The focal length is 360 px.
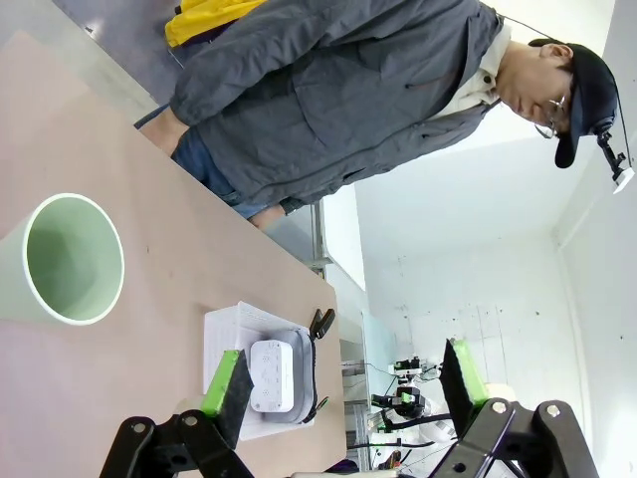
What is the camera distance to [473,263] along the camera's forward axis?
3403mm

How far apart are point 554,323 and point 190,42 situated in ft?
11.995

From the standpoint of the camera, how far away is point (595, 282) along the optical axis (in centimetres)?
245.3

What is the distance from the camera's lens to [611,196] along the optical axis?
212.6 cm

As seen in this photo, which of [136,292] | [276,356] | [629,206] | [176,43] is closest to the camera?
[136,292]

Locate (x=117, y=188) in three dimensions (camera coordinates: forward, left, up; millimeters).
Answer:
(433, 273, 76)

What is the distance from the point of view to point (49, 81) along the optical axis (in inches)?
12.78

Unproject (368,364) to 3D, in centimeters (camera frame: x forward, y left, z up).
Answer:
(194.4, -27.9, -67.8)

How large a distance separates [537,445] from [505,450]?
0.034 feet

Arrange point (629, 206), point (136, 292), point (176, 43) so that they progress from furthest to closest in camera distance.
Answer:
point (629, 206) → point (176, 43) → point (136, 292)

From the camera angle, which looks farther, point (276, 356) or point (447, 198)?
point (447, 198)

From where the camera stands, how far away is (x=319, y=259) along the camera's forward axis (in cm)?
144.8

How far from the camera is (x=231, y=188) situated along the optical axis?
2.483 feet

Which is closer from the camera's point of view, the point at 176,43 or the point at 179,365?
the point at 179,365

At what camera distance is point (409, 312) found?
3.474 metres

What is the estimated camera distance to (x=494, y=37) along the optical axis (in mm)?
519

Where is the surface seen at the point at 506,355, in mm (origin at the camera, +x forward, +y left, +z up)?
(2924, -1729, -1022)

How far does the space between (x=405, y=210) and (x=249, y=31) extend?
2819 millimetres

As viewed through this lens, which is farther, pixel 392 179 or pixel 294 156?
pixel 392 179

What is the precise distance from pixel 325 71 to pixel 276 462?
2.486 feet

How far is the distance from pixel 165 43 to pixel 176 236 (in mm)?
1861

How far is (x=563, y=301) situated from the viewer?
2870mm

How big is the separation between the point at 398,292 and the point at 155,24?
10.376ft
